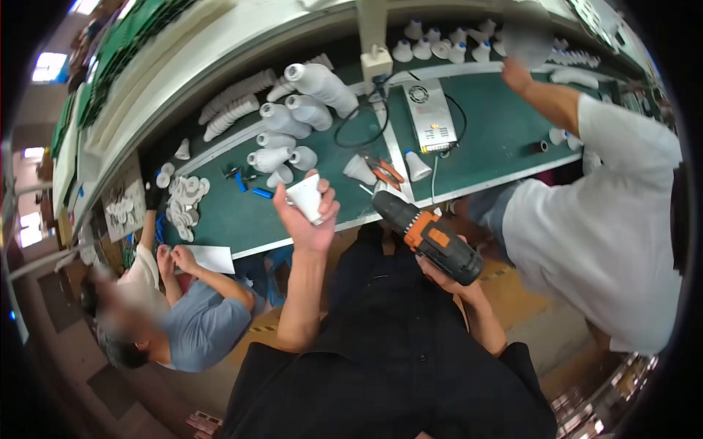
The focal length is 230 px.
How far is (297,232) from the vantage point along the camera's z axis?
362mm

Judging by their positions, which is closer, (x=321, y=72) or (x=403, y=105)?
(x=321, y=72)

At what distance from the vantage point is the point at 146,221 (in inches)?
27.21

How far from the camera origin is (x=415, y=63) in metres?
0.60

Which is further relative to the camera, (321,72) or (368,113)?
(368,113)

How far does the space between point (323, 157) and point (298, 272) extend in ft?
1.36

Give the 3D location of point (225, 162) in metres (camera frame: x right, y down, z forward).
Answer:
(-0.444, -0.207, 0.717)

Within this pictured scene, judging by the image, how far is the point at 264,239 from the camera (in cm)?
74.6

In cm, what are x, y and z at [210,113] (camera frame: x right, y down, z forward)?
(-50.7, -39.3, 65.3)

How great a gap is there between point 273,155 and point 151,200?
0.69 m

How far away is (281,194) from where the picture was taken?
0.34 m

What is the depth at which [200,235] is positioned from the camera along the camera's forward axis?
78.4 cm

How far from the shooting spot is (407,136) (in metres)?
0.62

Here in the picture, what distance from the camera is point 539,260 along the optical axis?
1.444 ft

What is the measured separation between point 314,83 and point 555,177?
1.24 m

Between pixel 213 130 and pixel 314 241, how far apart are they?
2.077ft

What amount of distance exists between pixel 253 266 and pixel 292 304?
0.68 metres

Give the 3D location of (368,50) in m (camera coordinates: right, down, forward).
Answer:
(0.042, -0.338, 0.355)

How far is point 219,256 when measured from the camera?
2.510 feet

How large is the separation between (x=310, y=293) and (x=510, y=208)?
2.099 ft
